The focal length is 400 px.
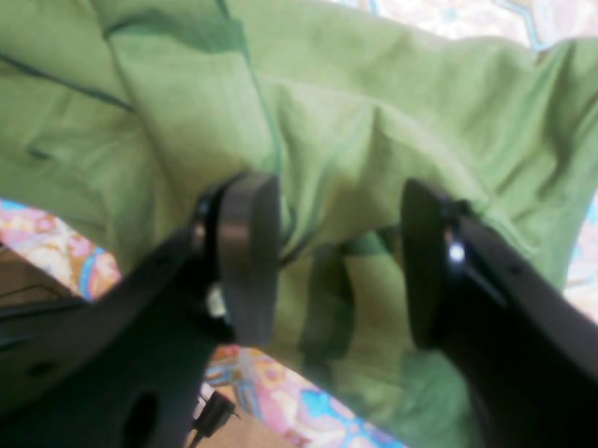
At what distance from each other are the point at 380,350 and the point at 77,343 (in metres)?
0.141

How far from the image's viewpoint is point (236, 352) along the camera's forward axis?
0.679 ft

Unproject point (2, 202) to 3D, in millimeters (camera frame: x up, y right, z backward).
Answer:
(12, -168, -243)

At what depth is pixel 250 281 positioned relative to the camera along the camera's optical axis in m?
0.089

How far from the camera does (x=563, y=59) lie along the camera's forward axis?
0.144m

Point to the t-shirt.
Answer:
(378, 111)

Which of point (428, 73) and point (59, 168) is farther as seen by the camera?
point (59, 168)

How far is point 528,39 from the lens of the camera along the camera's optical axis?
18.4 cm

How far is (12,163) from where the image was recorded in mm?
229

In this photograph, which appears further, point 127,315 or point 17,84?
point 17,84

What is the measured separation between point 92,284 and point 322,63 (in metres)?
0.169

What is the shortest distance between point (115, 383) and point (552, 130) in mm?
162

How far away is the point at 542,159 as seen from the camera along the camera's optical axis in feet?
0.483

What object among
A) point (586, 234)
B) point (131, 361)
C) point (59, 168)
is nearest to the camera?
point (131, 361)

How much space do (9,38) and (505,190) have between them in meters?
0.258

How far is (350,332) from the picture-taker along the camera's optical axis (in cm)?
18.3

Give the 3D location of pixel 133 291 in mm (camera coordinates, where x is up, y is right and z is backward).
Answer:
(-12, -30, -76)

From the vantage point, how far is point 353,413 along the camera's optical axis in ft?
0.605
